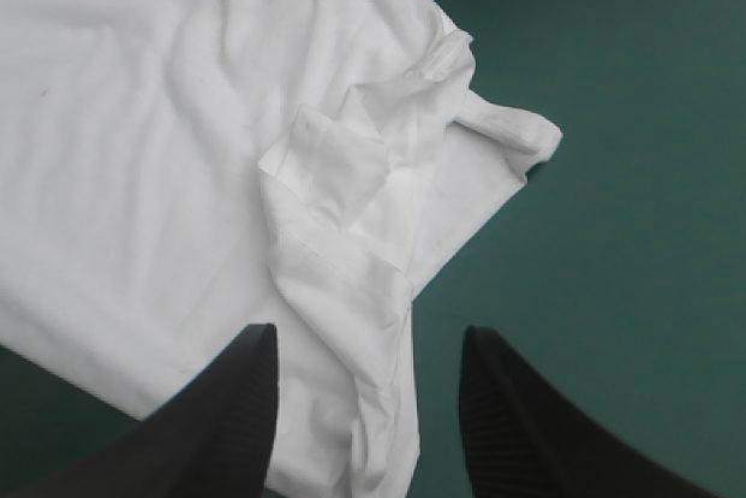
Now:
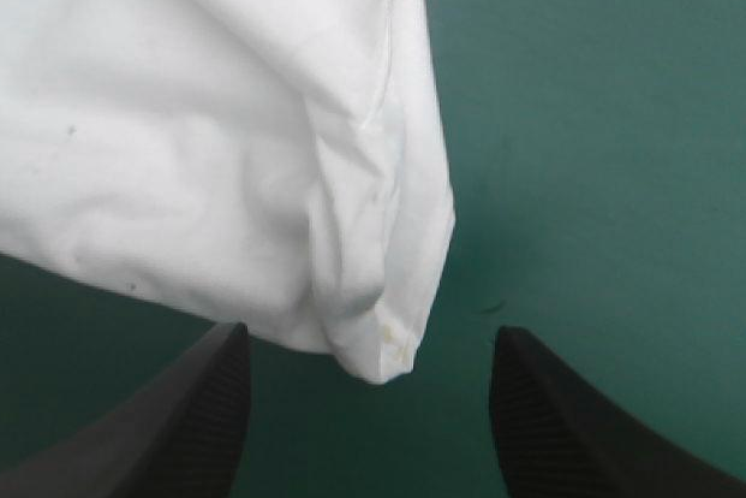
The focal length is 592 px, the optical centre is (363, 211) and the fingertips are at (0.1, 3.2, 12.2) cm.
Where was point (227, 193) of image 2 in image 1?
[304, 420]
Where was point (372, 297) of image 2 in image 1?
[379, 478]
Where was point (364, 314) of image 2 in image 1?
[371, 491]
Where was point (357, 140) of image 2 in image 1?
[379, 399]
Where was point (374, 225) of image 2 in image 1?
[384, 440]
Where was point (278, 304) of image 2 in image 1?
[324, 483]
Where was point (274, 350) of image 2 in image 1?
out of view
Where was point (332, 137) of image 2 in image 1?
[366, 396]
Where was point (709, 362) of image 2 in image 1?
out of view
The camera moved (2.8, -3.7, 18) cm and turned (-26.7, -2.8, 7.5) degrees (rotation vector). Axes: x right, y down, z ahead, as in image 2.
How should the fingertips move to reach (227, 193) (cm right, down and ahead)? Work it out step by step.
Same point in image 1: (304, 420)
Lens distortion: small
Without the rotation = (304, 420) rotated by (26.7, 2.8, -7.5) degrees = (344, 140)
Parallax in x = 344 - 227 = 117 px
Pixels from centre = 344 - 363 = -19 px
Depth = (focal length * move right - pixels from centre * move ahead) / parallax = (592 * 2.8 - (-19) * 18) / 117 = (1657.6 - (-342)) / 117 = 1999.6 / 117 = 17.1 cm
Right of the camera = (x - centre x) * depth / focal length = (227 - 363) * 17.1 / 592 = -3.9 cm
Down from the camera = (y - centre y) * depth / focal length = (193 - 211) * 17.1 / 592 = -0.5 cm
From the fingertips = (right, down, depth) - fingertips = (-3.9, -0.5, 17.1) - (0.1, 3.2, 12.2) = (-4.0, -3.7, 4.9) cm
Between the fingers? no
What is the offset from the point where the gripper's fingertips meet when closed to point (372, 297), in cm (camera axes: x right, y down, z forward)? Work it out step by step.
Same point in image 1: (379, 478)
Lens distortion: small
Without the rotation = (379, 478) rotated by (26.7, 2.8, -7.5) degrees = (420, 181)
Parallax in y = 181 - 297 = -116 px
Pixels from centre = 181 - 211 = -30 px
Depth = (focal length * move down - pixels from centre * move ahead) / parallax = (592 * (-3.7) - (-30) * 18) / (-116) = (-2190.4 - (-540)) / (-116) = -1650.4 / (-116) = 14.2 cm
Right of the camera = (x - centre x) * depth / focal length = (372 - 363) * 14.2 / 592 = 0.2 cm
Down from the camera = (y - centre y) * depth / focal length = (297 - 211) * 14.2 / 592 = 2.1 cm
From the fingertips = (right, down, depth) - fingertips = (0.2, 2.1, 14.2) - (0.1, 3.2, 12.2) = (0.1, -1.1, 2.0) cm
Between the fingers? no
